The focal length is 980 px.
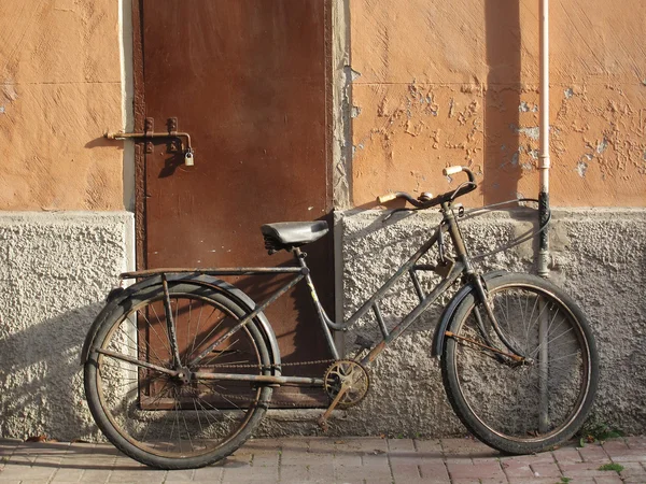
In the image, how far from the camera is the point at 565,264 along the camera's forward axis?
5277mm

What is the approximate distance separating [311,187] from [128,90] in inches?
43.7

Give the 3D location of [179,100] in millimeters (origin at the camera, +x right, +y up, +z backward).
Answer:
(-766, 755, -5215)

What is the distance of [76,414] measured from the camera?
5.28 metres

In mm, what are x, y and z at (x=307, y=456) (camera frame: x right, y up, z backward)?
(-81, -1112, -5062)

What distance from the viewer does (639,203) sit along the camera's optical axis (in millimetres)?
5312

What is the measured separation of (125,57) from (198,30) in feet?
1.38

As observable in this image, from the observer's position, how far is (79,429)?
209 inches

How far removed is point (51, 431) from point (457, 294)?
231 centimetres

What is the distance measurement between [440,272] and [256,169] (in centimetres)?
113

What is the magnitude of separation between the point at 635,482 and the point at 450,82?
7.35 feet

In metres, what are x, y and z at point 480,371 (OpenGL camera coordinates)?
(0.86, -0.70, -5.30)

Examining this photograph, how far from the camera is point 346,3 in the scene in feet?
17.2

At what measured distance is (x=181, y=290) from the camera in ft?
15.9

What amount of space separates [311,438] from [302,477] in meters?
0.57

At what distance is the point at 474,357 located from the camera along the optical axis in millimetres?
5297

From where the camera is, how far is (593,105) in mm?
5277

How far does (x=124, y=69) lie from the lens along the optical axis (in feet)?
17.2
